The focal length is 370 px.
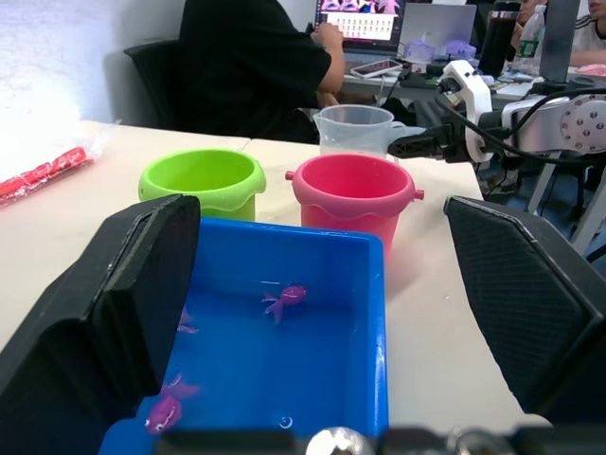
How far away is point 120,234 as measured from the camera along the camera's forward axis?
0.067m

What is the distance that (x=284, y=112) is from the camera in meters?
1.094

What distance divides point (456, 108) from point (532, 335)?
0.436 metres

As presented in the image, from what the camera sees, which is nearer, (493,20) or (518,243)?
(518,243)

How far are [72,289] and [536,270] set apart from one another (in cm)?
7.7

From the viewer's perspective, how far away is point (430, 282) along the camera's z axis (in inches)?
14.53

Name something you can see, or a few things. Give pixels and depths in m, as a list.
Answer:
- person (260, 57): 0.945 m
- laptop (365, 22): 1.275 m

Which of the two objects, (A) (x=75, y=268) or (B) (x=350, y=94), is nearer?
(A) (x=75, y=268)

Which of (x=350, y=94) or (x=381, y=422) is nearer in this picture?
(x=381, y=422)

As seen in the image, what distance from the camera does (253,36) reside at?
0.914 meters

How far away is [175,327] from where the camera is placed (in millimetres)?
80

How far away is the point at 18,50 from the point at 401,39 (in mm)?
1108

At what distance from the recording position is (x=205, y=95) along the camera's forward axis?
97.6cm

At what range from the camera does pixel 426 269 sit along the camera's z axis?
1.259ft

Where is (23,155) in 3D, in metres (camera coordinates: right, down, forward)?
(-0.444, -0.112, 0.590)

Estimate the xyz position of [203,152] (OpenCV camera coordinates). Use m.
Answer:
(-0.106, -0.080, 0.404)

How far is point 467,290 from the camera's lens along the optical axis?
9.0cm
